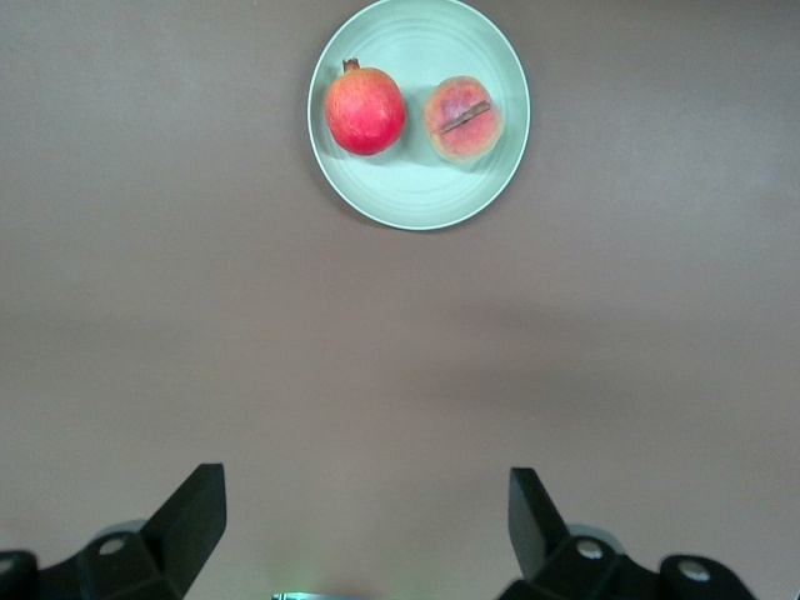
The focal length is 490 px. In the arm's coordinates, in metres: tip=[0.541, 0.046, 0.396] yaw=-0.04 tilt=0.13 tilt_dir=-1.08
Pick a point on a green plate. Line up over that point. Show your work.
Green plate: at (420, 193)
Going straight down, the gripper lands at: (367, 276)
Offset right in the image ≈ 0.060 m
Offset up in the image ≈ 0.092 m
Image right, in the arm's axes = (cos(yaw), sin(yaw)) = (cos(-0.04), sin(-0.04)) = (0.999, -0.040)
Image up, in the arm's axes = (-sin(yaw), cos(yaw)) = (0.040, 0.999)
Move = offset right · image right + offset up · image up = 0.060 · (0.999, -0.040) + 0.092 · (0.040, 0.999) = (0.064, 0.090) m
New position = tip + move = (0.541, 0.046) + (0.064, 0.090) = (0.605, 0.136) m
Length of the move = √(0.064² + 0.090²) = 0.110 m
Lined up to begin with (within 0.02 m)? 0.110 ≥ 0.02, so no
